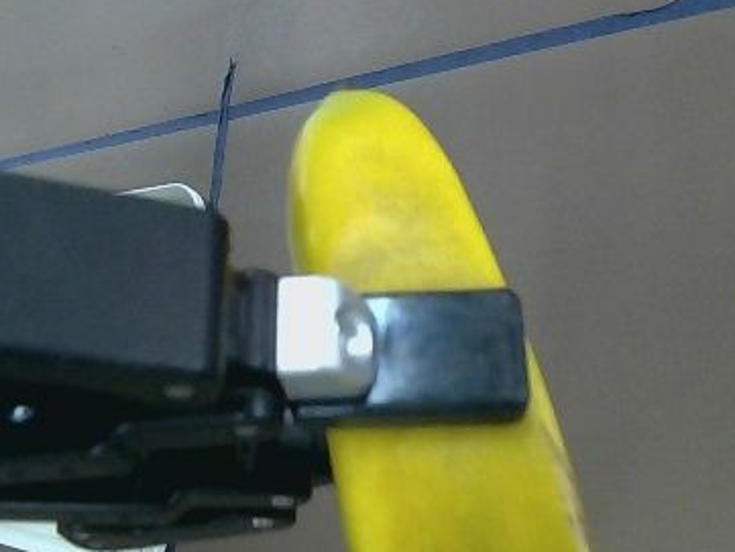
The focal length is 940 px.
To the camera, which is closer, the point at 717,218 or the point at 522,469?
the point at 522,469

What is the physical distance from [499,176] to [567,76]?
60mm

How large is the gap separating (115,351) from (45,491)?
2.01 inches

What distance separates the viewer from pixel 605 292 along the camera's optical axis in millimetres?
448

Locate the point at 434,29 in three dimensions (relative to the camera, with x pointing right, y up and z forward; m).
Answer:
(0.039, 0.142, 0.544)

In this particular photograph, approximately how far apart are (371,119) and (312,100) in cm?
43.4

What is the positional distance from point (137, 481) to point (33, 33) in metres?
0.78

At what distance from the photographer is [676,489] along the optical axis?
1.347 ft

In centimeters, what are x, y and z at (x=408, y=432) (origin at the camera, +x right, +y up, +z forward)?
(0.6, -2.4, 14.5)

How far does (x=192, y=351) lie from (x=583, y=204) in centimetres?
36.4

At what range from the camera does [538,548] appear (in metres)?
0.14

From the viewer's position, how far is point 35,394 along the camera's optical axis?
137mm

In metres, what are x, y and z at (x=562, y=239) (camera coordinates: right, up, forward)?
(0.095, 0.018, 0.467)

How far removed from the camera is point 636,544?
16.38 inches

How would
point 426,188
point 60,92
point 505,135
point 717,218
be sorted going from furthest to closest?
point 60,92
point 505,135
point 717,218
point 426,188

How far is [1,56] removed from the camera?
87.2 centimetres

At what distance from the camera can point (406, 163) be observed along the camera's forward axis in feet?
0.54

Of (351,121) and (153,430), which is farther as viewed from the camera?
(351,121)

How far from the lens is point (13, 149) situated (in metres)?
0.82

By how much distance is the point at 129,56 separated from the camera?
738mm

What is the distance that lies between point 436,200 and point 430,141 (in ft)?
0.05

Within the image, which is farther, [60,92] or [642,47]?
[60,92]

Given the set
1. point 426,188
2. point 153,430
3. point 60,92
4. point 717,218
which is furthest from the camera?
point 60,92
